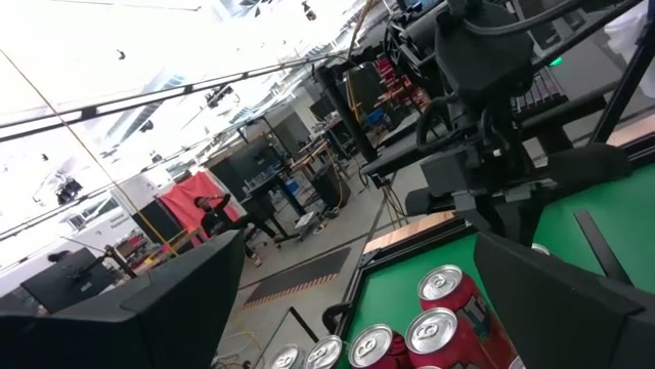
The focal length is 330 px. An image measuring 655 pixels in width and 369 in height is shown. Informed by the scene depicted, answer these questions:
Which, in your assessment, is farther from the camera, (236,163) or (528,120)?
(236,163)

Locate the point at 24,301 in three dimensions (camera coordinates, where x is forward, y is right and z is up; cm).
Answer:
(238.6, -222.5, -82.9)

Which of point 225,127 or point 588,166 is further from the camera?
point 225,127

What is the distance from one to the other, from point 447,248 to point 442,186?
1.668 ft

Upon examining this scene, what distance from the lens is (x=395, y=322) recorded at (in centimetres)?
63.0

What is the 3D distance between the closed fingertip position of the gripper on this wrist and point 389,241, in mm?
828

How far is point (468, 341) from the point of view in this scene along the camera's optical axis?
11.58 inches

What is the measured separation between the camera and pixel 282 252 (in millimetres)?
4560

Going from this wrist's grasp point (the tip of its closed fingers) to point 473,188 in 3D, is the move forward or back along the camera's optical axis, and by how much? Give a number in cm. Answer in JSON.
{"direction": "forward", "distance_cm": 15.0}

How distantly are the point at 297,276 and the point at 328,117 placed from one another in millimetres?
2753

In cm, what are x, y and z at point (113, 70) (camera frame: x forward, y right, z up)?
(351.0, -232.4, 125.3)

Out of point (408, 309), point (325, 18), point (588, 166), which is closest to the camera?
point (588, 166)

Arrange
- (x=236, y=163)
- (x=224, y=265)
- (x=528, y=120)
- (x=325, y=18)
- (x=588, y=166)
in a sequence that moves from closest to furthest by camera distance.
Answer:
(x=224, y=265) < (x=588, y=166) < (x=528, y=120) < (x=236, y=163) < (x=325, y=18)

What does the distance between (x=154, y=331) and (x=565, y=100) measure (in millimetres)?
1050

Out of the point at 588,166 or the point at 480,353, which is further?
the point at 480,353

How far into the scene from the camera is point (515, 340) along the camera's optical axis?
0.087 m

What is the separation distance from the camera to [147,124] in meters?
4.728

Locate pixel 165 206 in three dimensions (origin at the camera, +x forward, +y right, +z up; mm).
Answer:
(4427, -2214, -253)

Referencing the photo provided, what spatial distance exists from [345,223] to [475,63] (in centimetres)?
387.1

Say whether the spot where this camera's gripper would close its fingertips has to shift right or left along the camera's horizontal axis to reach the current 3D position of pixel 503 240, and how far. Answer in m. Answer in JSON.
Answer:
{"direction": "right", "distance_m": 0.040}

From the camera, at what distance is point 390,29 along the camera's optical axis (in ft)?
1.113

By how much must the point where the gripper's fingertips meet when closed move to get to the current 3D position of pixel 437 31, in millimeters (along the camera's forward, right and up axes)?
(142, 72, 138)

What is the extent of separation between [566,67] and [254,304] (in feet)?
11.216

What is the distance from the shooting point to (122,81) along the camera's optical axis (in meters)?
3.666

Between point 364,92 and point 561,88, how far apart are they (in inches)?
170.18

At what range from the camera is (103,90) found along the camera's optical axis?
3540 millimetres

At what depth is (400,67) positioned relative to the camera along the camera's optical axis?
0.337 meters
